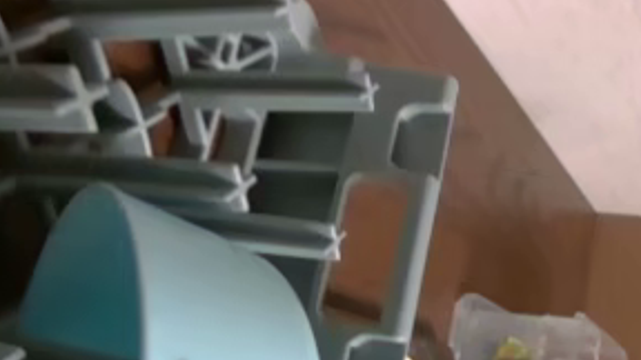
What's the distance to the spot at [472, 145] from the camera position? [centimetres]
~62 cm
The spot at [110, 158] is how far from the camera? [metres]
~0.21 m
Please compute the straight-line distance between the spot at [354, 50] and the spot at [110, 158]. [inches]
~10 in
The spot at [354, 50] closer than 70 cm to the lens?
Yep
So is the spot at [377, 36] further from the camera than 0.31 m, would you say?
Yep
